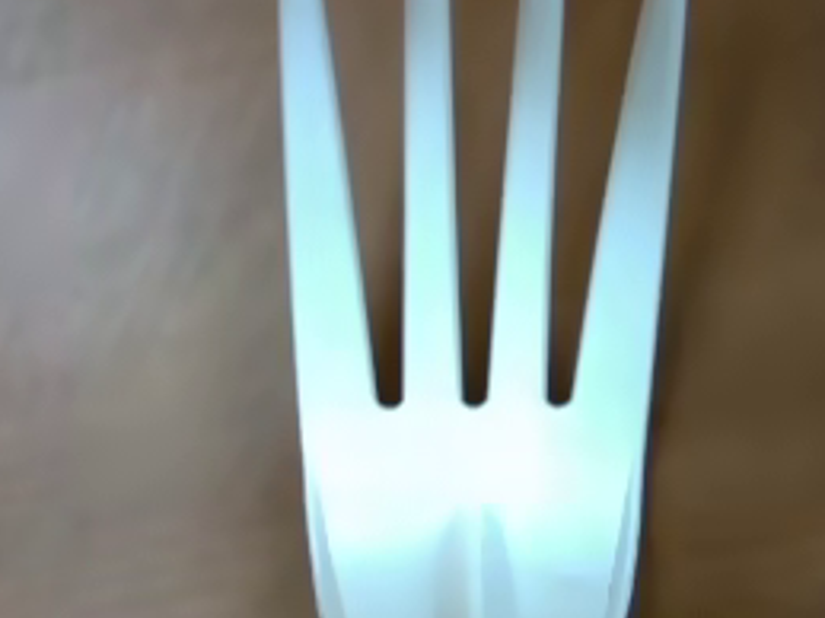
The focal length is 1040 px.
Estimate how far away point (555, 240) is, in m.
0.081
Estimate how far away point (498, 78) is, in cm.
7.7
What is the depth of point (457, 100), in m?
0.078
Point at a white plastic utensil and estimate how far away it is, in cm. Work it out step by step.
Pixel: (469, 498)
Endpoints: (307, 498), (638, 498)
Size in pixels = 638 - 307 = 331 px
Real size ~ 2.8 cm
Distance from the camera = focal length * real size / size in pixels = 1040 * 2.8 / 331 = 8.8 cm
